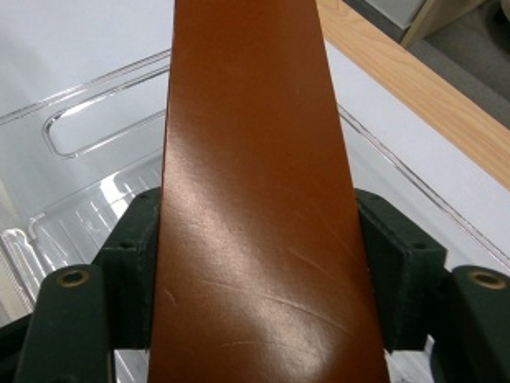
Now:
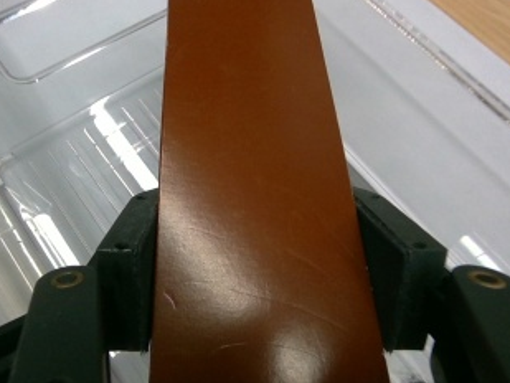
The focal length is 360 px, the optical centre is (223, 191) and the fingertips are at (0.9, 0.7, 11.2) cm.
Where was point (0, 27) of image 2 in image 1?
[58, 120]
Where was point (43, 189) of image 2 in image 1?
[69, 241]
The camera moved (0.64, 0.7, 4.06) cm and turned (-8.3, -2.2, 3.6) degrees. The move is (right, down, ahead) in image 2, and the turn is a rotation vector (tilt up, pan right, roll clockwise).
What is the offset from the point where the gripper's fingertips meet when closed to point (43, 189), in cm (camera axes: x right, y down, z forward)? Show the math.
Same point in image 1: (69, 241)
Lens distortion: small
Corrected for the turn = (69, 241) rotated by (8.3, 2.2, -3.6) degrees = (88, 197)
Shift in x = 88 − 43 = 45 px
Pixels from centre = 88 − 223 = -135 px
Depth = (focal length × move right − pixels from centre × move ahead) / shift = (360 × 0.64 − (-135) × 4.06) / 45 = (230.4 − (-548.1)) / 45 = 778.5 / 45 = 17.3 cm
Right of the camera = (x − centre x) × depth / focal length = (43 − 223) × 17.3 / 360 = -8.7 cm
Down from the camera = (y − centre y) × depth / focal length = (189 − 191) × 17.3 / 360 = -0.1 cm
Offset = (right, down, depth) − fingertips = (-8.7, -0.1, 17.3) − (0.9, 0.7, 11.2) = (-9.6, -0.8, 6.1) cm
Would the fingertips close on that exact spot? no
